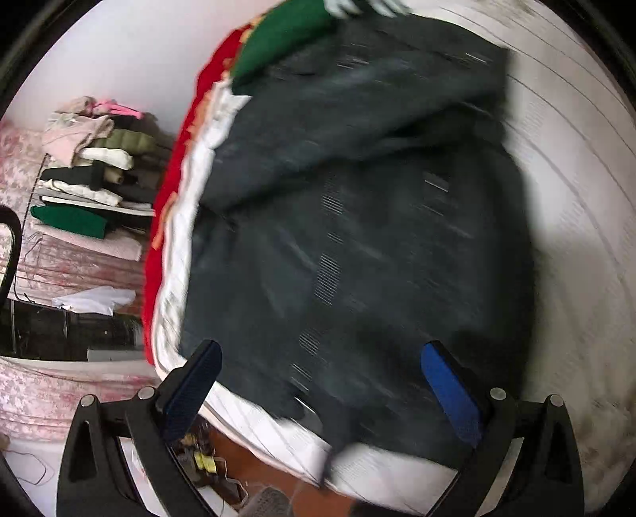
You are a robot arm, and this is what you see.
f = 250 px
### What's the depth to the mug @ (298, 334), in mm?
not in frame

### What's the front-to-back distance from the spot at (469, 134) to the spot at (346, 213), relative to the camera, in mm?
roughly 62 millimetres

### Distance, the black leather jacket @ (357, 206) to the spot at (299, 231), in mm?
roughly 67 millimetres

